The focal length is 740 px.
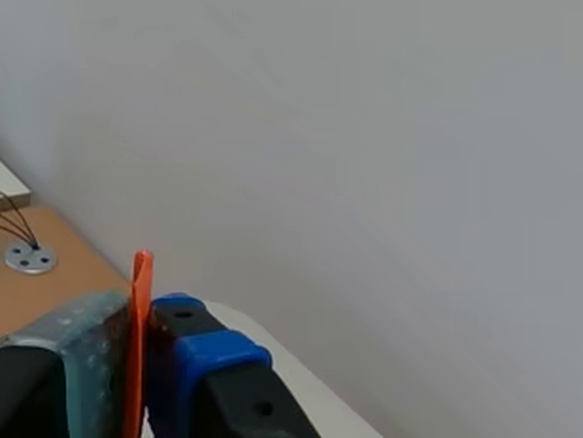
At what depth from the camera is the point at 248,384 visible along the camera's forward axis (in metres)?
0.095

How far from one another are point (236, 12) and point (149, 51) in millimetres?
152

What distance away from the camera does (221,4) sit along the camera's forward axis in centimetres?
81.2

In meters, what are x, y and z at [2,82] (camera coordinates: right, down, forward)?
(-0.450, -0.214, 1.140)

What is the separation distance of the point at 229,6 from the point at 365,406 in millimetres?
448

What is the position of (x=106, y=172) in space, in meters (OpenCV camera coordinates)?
(-0.254, -0.063, 1.008)

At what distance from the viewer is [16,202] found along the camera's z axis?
1.098 m

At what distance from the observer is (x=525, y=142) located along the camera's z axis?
0.626 m

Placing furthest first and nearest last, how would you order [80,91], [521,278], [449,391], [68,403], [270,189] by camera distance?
[80,91]
[270,189]
[449,391]
[521,278]
[68,403]

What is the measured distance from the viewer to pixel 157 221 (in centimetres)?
95.6

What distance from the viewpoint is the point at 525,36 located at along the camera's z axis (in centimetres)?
61.1

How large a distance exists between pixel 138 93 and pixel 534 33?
1.632ft

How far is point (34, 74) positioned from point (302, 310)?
56.2cm

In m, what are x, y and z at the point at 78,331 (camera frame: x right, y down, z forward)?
(-0.031, 0.016, 0.104)

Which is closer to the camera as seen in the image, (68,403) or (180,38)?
(68,403)

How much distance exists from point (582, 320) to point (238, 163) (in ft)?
1.300

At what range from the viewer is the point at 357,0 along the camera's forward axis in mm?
703

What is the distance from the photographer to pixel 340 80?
0.731m

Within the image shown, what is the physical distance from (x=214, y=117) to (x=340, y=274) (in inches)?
9.21

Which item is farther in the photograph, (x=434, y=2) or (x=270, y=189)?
(x=270, y=189)

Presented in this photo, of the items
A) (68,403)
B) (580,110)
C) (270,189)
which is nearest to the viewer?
(68,403)

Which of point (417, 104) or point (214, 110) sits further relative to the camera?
point (214, 110)

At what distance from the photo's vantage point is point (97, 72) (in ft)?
3.199
